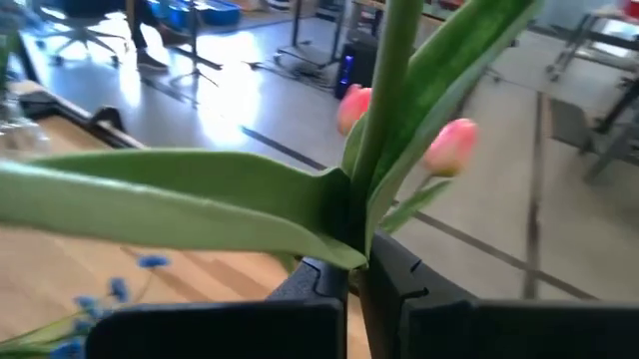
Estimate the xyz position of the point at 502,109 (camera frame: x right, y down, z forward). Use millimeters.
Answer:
(2110, -861, 3859)

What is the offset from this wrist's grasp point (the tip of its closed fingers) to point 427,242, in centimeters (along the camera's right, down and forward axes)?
(58.3, 34.5, 178.8)

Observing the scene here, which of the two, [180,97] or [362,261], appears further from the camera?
[180,97]

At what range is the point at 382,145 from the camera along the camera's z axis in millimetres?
86

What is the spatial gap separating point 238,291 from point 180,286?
0.256ft

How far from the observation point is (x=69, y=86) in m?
2.56

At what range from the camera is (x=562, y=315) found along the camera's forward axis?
0.04 meters

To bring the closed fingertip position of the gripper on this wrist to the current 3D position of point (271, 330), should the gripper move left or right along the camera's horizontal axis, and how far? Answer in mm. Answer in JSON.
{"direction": "left", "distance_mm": 17}

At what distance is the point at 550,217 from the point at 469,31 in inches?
108.66

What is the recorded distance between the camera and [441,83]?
0.08 metres

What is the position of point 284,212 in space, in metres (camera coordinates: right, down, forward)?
(-0.011, 0.008, 0.082)

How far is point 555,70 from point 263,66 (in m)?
4.31

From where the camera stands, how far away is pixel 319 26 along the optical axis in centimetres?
442.8

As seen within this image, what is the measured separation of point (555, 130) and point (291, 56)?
308.6 cm

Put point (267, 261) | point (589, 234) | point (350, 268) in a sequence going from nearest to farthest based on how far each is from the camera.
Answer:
point (350, 268)
point (267, 261)
point (589, 234)

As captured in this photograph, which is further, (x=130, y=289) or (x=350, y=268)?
(x=130, y=289)

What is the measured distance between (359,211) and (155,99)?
298.5 centimetres

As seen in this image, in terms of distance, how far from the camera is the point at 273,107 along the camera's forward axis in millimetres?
2881

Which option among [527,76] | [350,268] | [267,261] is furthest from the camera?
[527,76]

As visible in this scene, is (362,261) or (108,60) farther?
(108,60)

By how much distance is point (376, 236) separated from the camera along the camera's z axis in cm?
9.1

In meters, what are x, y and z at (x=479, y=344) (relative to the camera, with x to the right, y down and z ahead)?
(0.017, 0.018, 0.036)

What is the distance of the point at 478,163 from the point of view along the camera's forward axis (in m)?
2.77

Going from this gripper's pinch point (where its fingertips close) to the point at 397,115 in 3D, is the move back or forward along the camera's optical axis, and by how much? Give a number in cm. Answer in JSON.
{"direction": "back", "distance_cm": 2.5}

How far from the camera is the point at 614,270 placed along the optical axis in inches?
78.87

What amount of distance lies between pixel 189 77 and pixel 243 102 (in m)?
0.65

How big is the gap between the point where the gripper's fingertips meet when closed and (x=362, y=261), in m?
0.03
